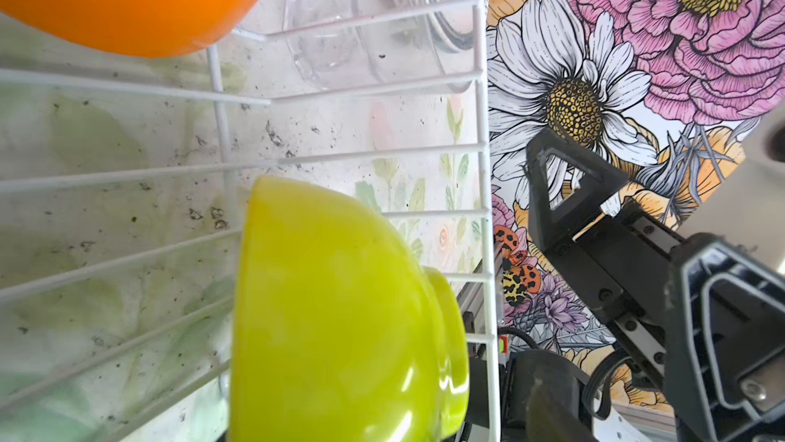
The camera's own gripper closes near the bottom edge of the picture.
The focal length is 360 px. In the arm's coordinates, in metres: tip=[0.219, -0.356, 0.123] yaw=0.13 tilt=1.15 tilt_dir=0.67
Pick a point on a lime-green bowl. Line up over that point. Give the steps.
Lime-green bowl: pixel (340, 340)
Where the gripper would land: (159, 345)
Gap right in the image ≈ -0.031 m (as if seen from straight overhead; perspective puts the point's pixel right of the landing spot)
Gap up in the image ≈ 0.027 m
Image right, in the arm's axes = (cos(yaw), sin(yaw)) = (cos(0.13), sin(0.13)) = (0.992, 0.130)
Image up, in the arm's axes = (-sin(yaw), cos(yaw)) = (-0.130, 0.992)
Move = gap right · image right + gap up · image up = -0.031 · (0.992, 0.130) + 0.027 · (-0.130, 0.992) = (-0.034, 0.023) m
New position = tip + move = (0.219, -0.356) + (-0.034, 0.023) = (0.185, -0.333) m
Distance to move = √((-0.034)² + 0.023²) = 0.041 m
Lined up to begin with (within 0.02 m)? 0.041 ≥ 0.02, so no
